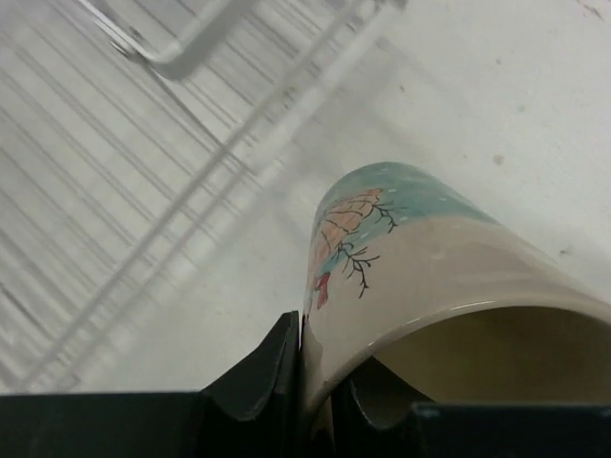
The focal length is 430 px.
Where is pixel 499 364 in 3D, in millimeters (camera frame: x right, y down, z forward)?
(72, 50, 154)

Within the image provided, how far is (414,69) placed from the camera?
0.35 meters

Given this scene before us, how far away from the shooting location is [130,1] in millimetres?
382

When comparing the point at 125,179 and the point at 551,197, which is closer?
the point at 551,197

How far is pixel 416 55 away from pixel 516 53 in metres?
0.08

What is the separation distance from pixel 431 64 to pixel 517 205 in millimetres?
135

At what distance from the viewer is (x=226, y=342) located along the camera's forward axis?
0.36 metres

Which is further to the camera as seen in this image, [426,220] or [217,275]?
[217,275]

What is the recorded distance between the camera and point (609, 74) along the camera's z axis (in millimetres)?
335

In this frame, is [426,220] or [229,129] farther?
[229,129]

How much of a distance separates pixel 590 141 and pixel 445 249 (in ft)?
1.01

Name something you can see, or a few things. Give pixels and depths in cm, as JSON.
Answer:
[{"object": "cream mug", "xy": [426, 254], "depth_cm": 10.4}]

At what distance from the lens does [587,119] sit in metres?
0.34

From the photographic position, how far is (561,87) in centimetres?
33.9

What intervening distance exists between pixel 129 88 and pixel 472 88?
292 millimetres

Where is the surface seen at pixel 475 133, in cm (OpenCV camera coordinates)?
(13.8, -7.7, 34.5)

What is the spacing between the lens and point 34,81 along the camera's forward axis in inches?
15.32

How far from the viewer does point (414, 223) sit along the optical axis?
4.72 inches
